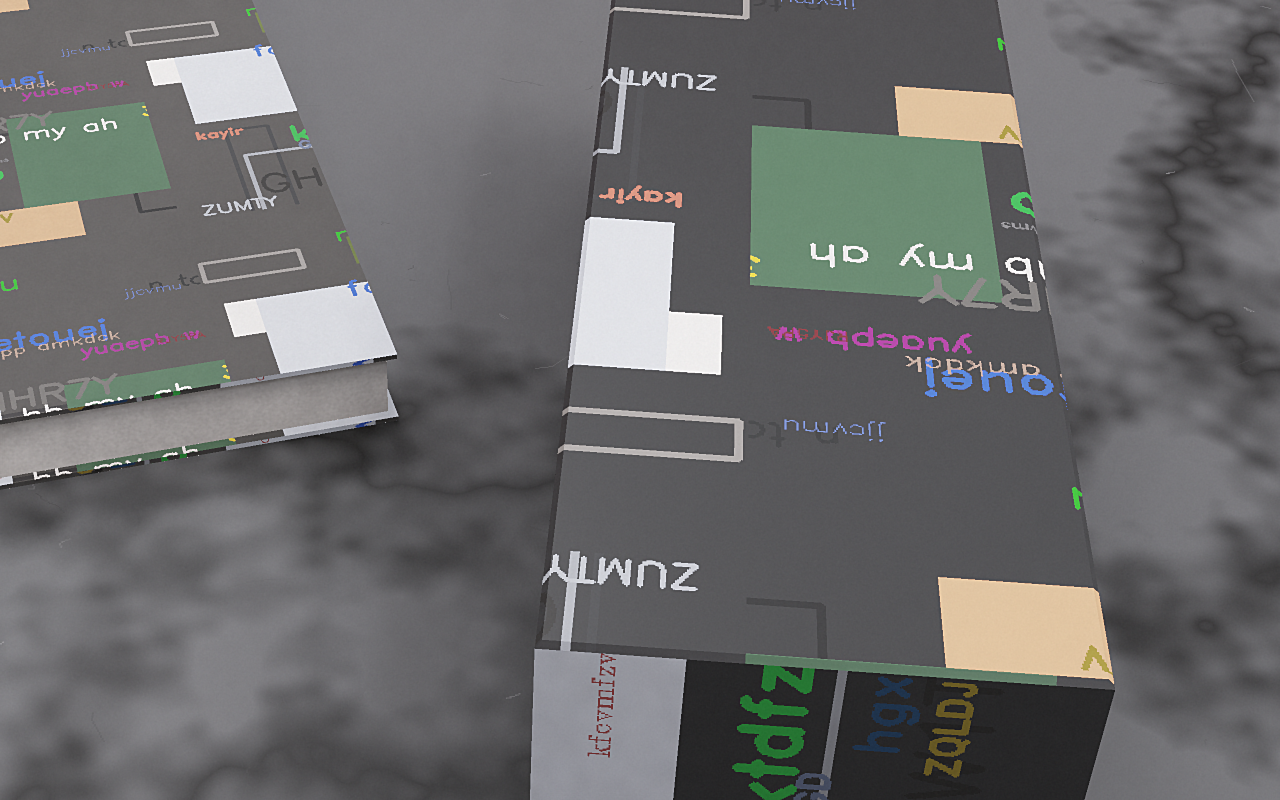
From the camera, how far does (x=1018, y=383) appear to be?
0.983 ft

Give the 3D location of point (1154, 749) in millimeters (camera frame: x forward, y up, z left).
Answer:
(345, -56, -83)

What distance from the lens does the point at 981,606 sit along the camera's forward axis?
265 mm

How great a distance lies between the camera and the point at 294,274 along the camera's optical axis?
0.406 m

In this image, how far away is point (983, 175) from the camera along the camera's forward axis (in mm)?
341

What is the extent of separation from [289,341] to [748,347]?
0.118m

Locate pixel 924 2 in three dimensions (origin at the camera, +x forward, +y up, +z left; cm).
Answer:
(38.4, 7.1, -5.1)

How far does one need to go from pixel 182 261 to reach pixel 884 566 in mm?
188

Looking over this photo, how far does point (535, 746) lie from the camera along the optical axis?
10.51 inches

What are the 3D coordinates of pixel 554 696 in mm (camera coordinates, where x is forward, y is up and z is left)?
(261, -36, 10)

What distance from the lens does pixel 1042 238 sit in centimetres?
45.7

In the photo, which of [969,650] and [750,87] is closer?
[969,650]

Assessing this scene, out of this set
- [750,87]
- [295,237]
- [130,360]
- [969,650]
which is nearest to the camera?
[969,650]

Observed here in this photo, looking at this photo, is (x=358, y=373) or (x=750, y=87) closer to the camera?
(x=750, y=87)

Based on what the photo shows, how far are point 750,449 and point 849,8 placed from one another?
0.408 ft

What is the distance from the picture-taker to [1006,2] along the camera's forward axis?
0.538m

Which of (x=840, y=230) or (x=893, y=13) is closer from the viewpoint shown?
(x=840, y=230)

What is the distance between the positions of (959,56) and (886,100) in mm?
21

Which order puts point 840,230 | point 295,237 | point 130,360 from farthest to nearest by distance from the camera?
point 295,237, point 130,360, point 840,230

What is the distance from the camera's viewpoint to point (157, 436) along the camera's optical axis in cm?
38.5

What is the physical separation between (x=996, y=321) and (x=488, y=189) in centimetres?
17.5

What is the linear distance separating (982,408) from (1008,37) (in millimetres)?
250

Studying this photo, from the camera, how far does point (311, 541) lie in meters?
0.372
